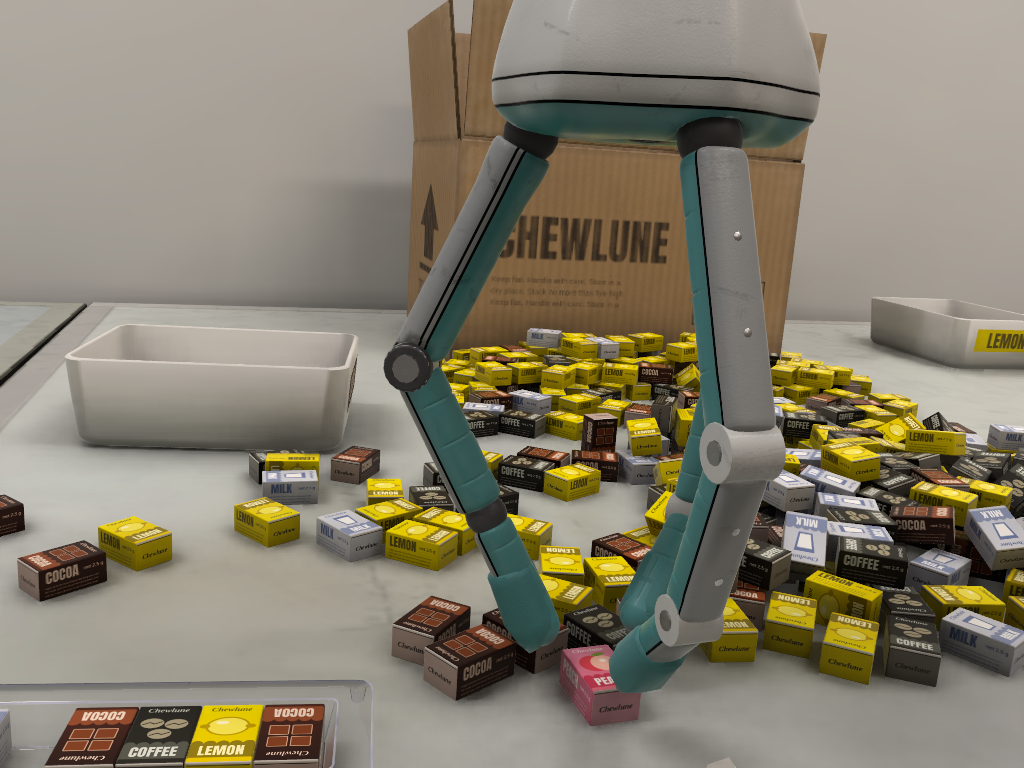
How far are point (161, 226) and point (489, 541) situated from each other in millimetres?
824

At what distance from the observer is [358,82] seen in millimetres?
1004

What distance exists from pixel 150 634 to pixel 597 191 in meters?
0.551

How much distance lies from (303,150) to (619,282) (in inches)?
16.20

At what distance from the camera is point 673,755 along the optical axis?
0.270m

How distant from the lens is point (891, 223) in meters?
1.196

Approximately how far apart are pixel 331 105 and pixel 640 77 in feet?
2.785

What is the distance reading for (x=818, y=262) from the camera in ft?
3.886

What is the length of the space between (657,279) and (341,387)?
0.376 metres

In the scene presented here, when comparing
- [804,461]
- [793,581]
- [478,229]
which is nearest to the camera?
[478,229]

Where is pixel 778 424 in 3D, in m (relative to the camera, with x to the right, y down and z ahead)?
(0.165, 0.025, 0.582)

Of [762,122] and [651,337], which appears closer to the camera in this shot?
[762,122]

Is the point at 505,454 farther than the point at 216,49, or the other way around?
the point at 216,49

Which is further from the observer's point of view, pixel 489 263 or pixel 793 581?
pixel 793 581

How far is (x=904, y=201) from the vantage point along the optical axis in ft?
3.916

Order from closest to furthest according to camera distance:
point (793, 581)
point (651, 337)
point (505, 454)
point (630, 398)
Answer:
point (793, 581), point (505, 454), point (630, 398), point (651, 337)

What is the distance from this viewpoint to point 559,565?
0.366m

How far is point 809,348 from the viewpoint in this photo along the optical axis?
38.15 inches

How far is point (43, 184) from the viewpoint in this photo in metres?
0.955

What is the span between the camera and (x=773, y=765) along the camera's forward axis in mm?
269

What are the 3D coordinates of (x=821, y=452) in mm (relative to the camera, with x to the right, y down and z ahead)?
(155, 34, 472)

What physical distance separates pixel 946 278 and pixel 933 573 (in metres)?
0.962

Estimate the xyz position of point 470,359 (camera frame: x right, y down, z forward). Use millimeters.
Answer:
(-32, -19, 730)
